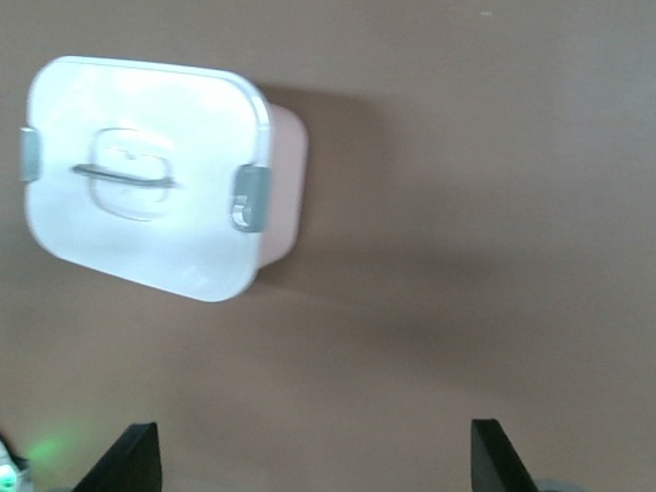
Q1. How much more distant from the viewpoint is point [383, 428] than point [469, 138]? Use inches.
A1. 3.7

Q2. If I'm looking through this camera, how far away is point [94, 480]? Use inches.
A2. 4.8

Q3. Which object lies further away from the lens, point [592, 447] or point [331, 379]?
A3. point [331, 379]

